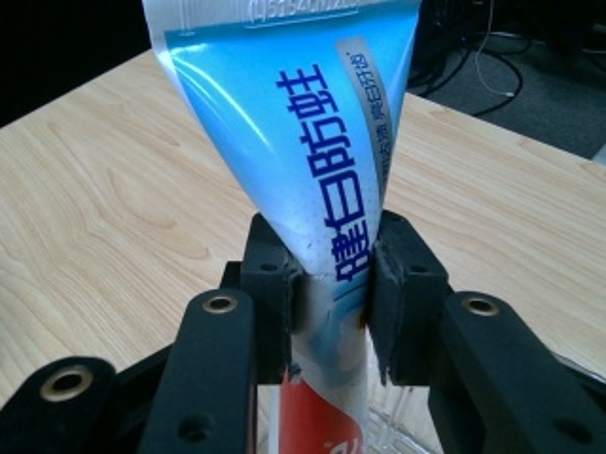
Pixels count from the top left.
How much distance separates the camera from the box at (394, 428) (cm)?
20.0 cm

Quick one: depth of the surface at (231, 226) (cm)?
29.3 cm

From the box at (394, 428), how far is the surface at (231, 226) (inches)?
6.5 in

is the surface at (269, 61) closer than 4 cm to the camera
No

